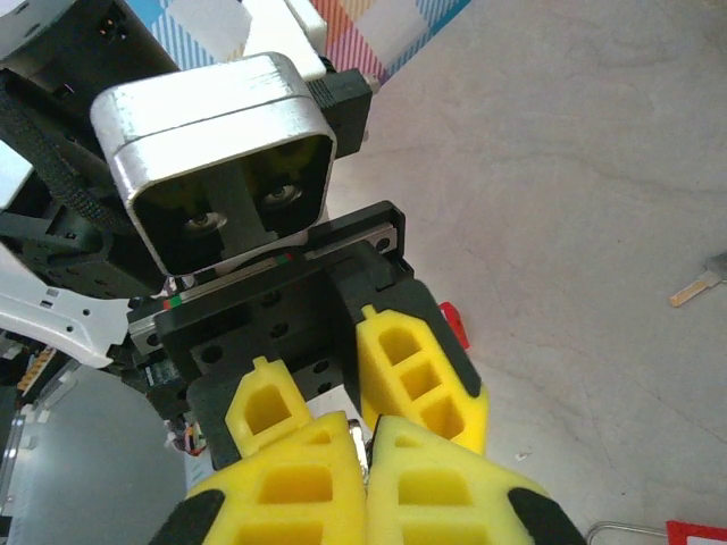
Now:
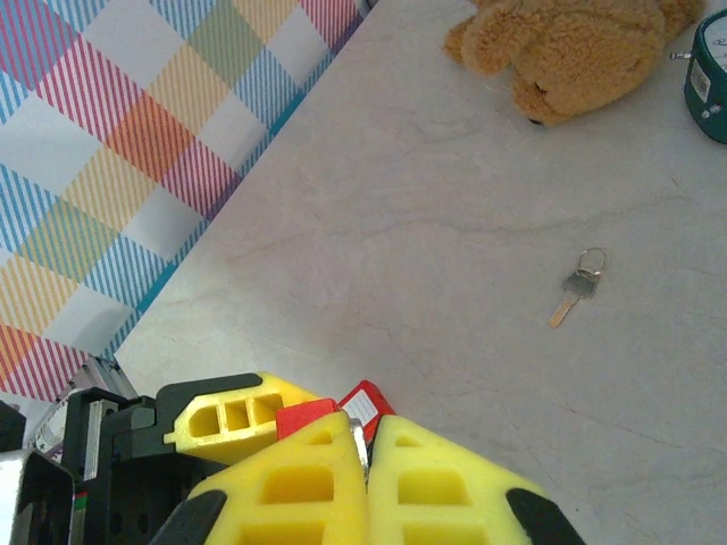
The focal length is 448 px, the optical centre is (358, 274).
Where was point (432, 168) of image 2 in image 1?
[594, 97]
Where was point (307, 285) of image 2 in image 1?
[421, 197]
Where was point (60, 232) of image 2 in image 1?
hidden
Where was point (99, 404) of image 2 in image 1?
moved
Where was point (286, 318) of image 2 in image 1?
hidden
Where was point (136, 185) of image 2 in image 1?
hidden
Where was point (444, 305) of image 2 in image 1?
[555, 251]
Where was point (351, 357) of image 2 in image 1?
[443, 277]
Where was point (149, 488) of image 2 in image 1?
moved
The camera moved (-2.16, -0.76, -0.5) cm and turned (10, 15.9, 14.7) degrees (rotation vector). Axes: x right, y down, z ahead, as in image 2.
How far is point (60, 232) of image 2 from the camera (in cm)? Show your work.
Match in image 1: hidden, so can't triangulate
Depth by eye: about 57.1 cm
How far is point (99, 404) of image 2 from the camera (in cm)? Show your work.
Match in image 1: it moved, so can't triangulate
Depth by eye: about 17.5 cm
